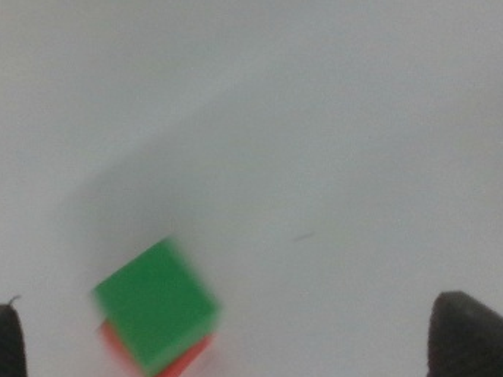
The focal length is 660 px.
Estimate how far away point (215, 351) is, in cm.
44.7
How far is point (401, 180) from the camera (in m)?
0.501
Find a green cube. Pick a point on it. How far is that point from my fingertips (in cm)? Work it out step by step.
Where the fingertips would meet: at (232, 340), depth ≈ 11.9 cm
Green cube: at (157, 303), depth ≈ 36.0 cm
Ahead = object depth - fingertip depth = 36.0 - 11.9 = 24.1 cm
Right of the fingertips ≈ -3.4 cm
Down from the fingertips ≈ 3.8 cm
Total distance = √(ahead² + right² + down²) = √(24.1² + (-3.4)² + 3.8²) = 24.6 cm
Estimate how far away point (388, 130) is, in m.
0.518
